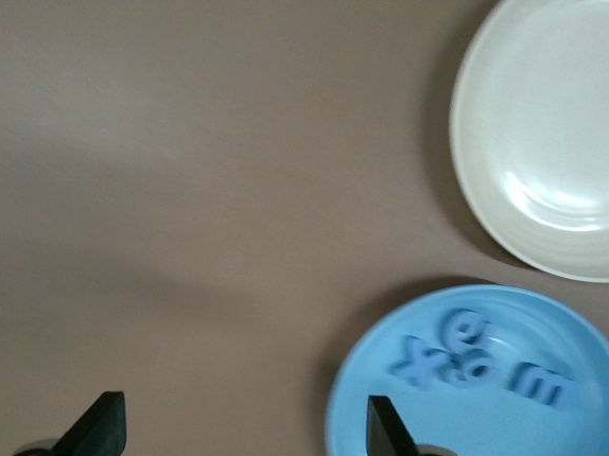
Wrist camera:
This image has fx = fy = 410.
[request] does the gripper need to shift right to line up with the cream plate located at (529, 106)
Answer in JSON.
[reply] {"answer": true}
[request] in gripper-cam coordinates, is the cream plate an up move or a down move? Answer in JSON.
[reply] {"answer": "up"}
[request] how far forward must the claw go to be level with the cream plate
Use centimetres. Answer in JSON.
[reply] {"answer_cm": 11.4}
